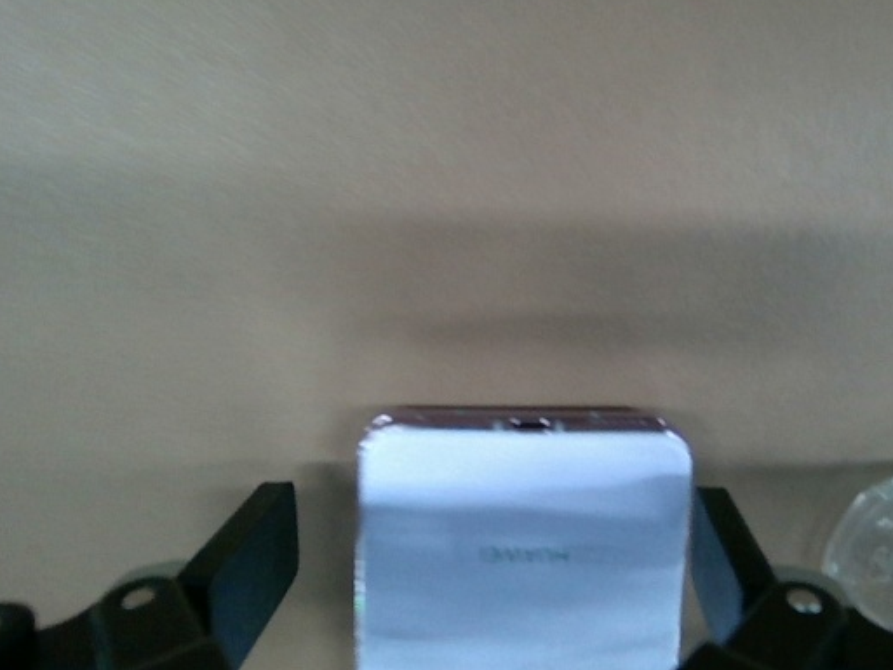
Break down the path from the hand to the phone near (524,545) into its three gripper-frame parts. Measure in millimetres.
6 mm to the right, 3 mm down and 14 mm back.
